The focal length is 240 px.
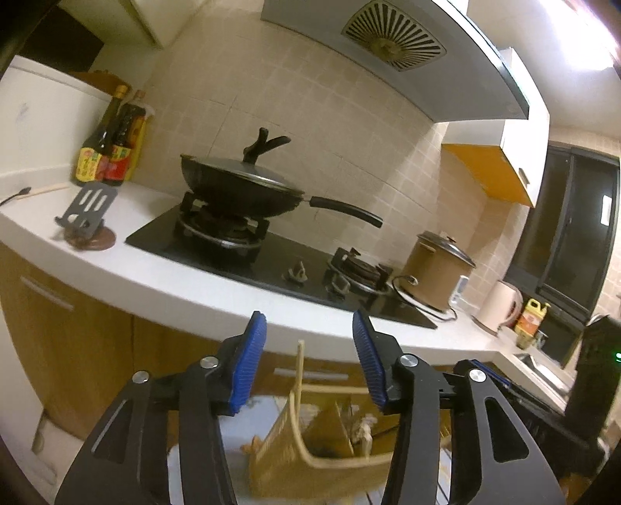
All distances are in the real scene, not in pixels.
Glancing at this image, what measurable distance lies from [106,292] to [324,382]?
0.370m

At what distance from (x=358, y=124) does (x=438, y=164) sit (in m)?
0.462

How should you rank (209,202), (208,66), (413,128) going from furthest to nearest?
(413,128) → (208,66) → (209,202)

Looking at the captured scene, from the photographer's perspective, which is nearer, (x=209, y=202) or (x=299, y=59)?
(x=209, y=202)

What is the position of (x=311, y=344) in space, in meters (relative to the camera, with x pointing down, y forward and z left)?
(0.126, 0.329, -0.002)

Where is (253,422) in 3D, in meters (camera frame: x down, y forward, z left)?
(0.215, 0.252, 0.074)

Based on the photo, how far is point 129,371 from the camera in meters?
0.285

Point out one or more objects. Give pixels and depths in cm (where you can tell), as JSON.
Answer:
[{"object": "kettle", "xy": [503, 307], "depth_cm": 80.7}, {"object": "brown cooker pot", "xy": [435, 268], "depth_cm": 75.8}, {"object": "wooden-handled spoon", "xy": [23, 192]}, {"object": "black hob", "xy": [272, 264], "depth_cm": 48.8}, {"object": "pale wooden stick", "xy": [300, 373]}, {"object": "lidded black wok", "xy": [241, 187], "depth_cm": 41.4}]

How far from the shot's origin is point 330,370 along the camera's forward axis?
374 mm

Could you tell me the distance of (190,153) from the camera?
68.4cm

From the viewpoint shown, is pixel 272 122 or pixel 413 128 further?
pixel 413 128

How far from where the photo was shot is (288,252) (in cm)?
63.8

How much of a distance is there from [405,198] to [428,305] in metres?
0.477

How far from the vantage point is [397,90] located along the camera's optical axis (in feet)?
2.567

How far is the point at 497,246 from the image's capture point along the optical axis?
1.030m

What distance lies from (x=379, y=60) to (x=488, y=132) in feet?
1.736

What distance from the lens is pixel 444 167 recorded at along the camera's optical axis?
974 millimetres

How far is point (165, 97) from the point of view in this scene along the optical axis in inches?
22.59
